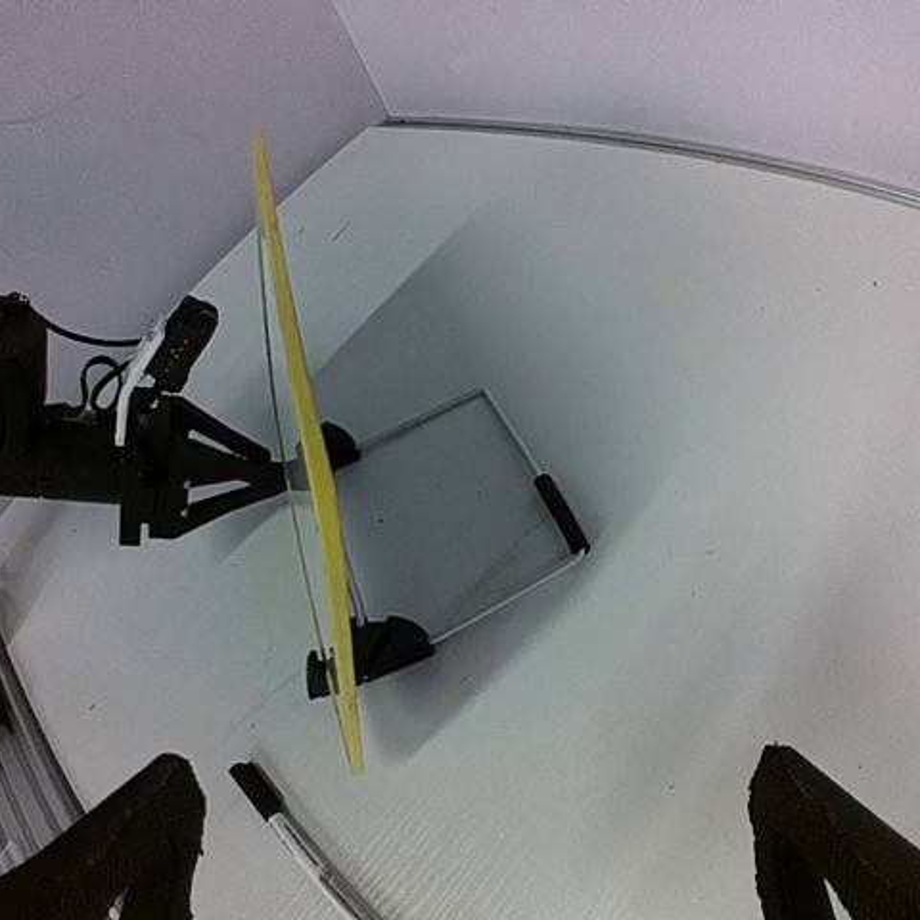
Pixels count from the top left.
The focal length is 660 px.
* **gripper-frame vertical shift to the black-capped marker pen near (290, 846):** 24 centimetres down
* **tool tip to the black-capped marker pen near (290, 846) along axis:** 12 centimetres
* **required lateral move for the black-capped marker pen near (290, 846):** left
